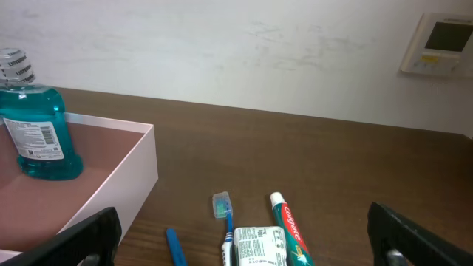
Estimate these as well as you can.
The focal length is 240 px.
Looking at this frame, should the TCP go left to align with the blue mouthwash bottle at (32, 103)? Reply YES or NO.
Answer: YES
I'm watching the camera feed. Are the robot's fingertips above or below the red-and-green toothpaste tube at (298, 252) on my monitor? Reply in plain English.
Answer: The robot's fingertips appear above the red-and-green toothpaste tube at (298, 252) in the frame.
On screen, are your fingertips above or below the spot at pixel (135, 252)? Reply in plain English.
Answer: In the image, the fingertips are above the spot at pixel (135, 252).
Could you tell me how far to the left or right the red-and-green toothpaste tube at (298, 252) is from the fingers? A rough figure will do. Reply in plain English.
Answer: Lining my fingers up with the red-and-green toothpaste tube at (298, 252) takes a sideways move of 7cm right.
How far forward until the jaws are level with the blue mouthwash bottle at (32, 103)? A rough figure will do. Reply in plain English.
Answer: The axial distance from the jaws to the blue mouthwash bottle at (32, 103) is 19cm.
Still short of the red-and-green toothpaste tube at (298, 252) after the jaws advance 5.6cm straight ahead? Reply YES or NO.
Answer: YES
